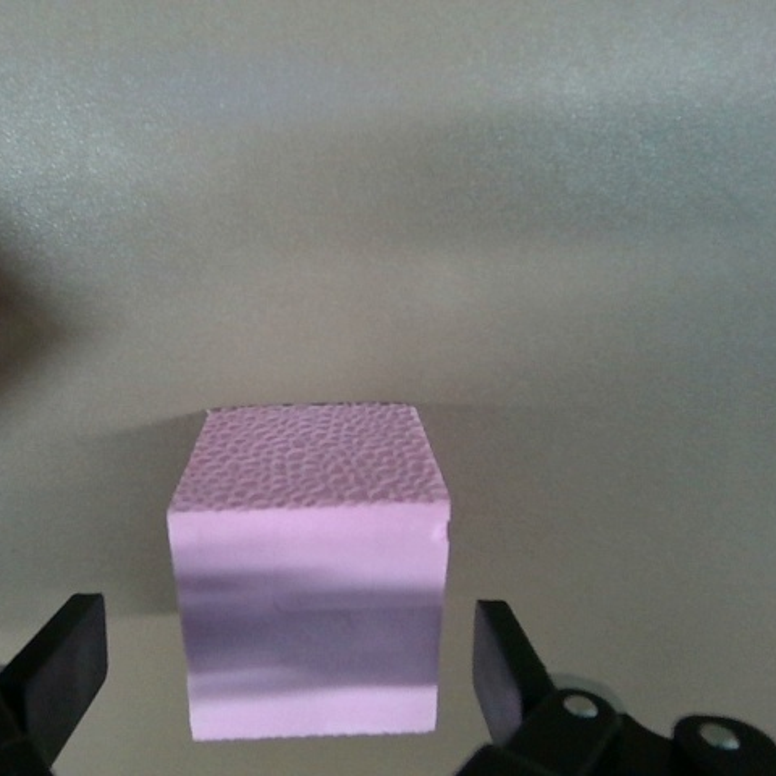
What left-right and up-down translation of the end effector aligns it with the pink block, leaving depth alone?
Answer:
right 0.5 cm / up 2.6 cm
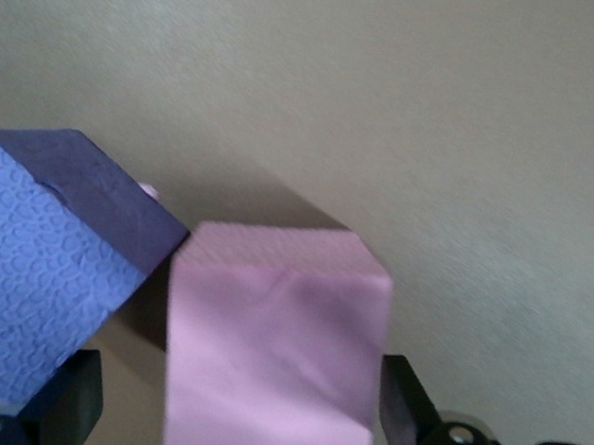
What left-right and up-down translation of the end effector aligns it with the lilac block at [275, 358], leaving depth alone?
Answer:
right 1.2 cm / up 2.1 cm
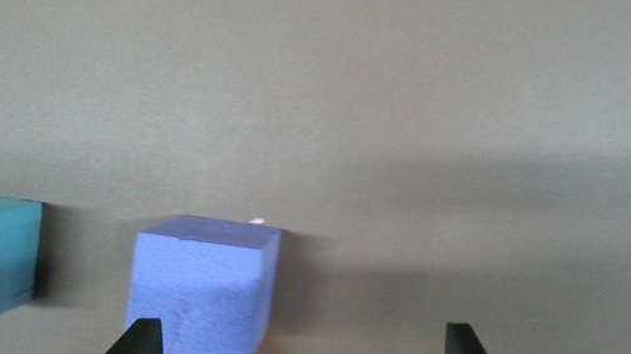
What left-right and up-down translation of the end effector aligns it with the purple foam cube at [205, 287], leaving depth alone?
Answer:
left 5.0 cm / up 0.1 cm
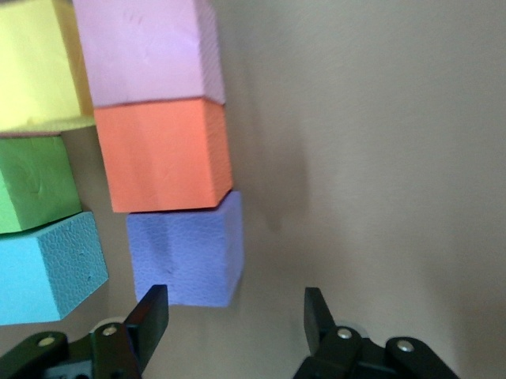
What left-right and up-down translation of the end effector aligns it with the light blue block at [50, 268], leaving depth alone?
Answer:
left 12.1 cm / up 1.1 cm
